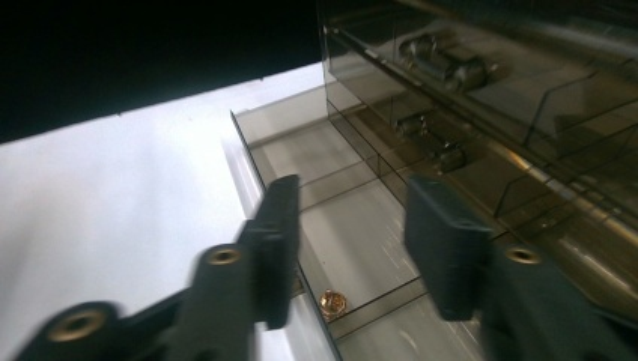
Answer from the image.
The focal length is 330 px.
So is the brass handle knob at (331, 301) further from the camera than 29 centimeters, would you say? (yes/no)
no
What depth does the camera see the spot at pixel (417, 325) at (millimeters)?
Somewhere near 133 millimeters.
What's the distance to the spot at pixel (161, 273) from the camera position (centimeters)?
It's 16.7 centimeters away.
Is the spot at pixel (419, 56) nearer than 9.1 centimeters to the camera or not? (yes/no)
no
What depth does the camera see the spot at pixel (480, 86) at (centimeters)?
That's 10.7 centimeters.
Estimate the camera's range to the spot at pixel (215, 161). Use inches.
The camera is 9.1 inches from the spot at pixel (215, 161).
